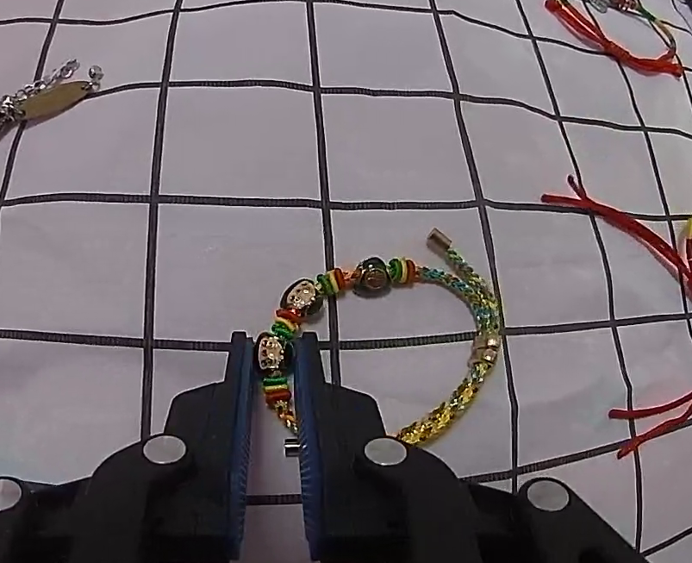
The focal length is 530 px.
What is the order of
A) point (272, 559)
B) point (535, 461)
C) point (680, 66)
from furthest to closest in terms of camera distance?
1. point (680, 66)
2. point (535, 461)
3. point (272, 559)

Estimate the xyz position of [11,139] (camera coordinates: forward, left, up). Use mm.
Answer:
(132, 101, 41)

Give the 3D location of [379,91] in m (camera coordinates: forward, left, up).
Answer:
(0.162, -0.012, 0.060)

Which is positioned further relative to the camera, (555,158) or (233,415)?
(555,158)

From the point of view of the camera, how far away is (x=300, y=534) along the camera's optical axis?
117 millimetres

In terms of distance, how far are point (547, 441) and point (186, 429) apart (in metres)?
0.10

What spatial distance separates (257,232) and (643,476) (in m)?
0.14

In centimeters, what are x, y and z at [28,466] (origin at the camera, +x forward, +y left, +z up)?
(10.6, 7.5, -4.8)

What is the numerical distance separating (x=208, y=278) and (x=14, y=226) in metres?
0.06

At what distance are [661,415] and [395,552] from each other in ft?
0.41

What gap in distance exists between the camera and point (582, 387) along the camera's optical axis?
14.6 cm

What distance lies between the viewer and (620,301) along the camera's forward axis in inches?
6.32

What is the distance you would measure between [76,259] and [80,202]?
17mm

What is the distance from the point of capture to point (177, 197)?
0.14 m

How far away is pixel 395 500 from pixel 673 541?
0.13 metres

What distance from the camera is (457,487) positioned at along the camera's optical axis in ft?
0.25

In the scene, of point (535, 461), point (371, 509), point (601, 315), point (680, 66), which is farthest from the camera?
point (680, 66)

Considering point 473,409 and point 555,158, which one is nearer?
point 473,409

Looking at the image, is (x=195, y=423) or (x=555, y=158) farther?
(x=555, y=158)

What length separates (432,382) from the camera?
137mm

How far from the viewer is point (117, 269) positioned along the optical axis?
127mm

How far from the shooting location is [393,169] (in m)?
0.15

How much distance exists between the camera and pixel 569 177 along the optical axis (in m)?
0.17
